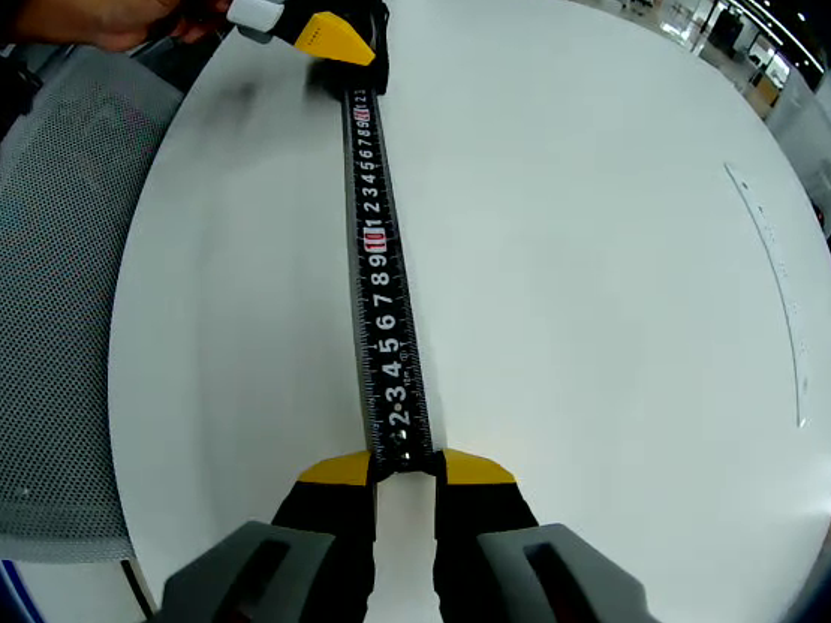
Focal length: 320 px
From the image, the width of the tape measure at pixel column 385, row 340 is estimated at 0.022 m.
The image puts the tape measure at pixel column 385, row 340 at a depth of 0.121 m.
